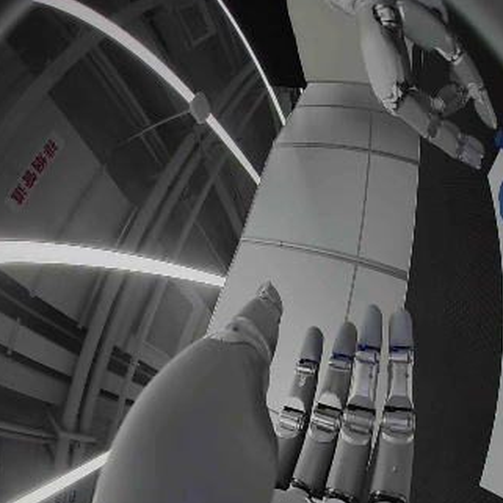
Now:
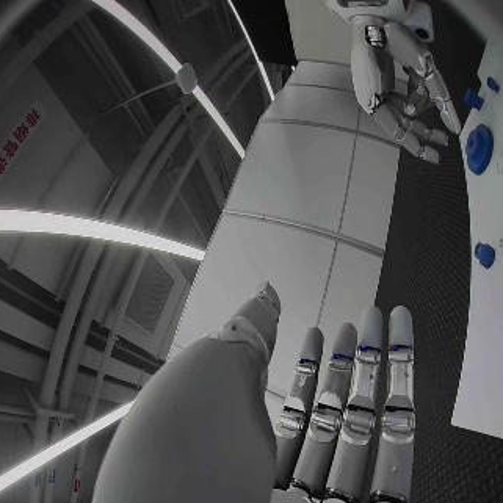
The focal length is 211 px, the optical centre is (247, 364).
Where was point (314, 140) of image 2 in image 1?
[327, 162]
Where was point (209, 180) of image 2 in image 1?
[225, 208]
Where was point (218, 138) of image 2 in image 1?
[232, 164]
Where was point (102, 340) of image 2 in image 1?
[124, 365]
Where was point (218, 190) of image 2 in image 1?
[235, 217]
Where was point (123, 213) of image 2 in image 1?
[142, 242]
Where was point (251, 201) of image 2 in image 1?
[268, 227]
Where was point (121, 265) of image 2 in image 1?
[141, 293]
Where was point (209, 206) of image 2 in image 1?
[226, 233]
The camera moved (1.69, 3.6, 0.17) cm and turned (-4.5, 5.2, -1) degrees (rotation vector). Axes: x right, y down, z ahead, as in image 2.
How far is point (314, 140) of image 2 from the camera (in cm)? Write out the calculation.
Same point in image 1: (327, 162)
Lens distortion: too large to triangulate
Estimated depth ≈ 120.5 cm
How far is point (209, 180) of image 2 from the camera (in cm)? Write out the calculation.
Same point in image 1: (225, 208)
Lens distortion: too large to triangulate
Estimated depth ≈ 275.6 cm
